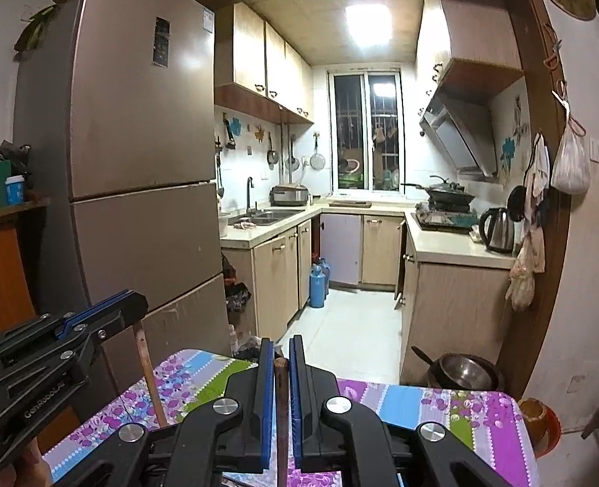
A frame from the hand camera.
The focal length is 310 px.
Locate a tall brown refrigerator and estimate the distance from the camera (cm).

(x=141, y=149), 73.0 centimeters

If I drew a straight line from the spot at (x=255, y=25) to the spot at (x=70, y=409), how long would it be? [cm] Digits only.

233.6

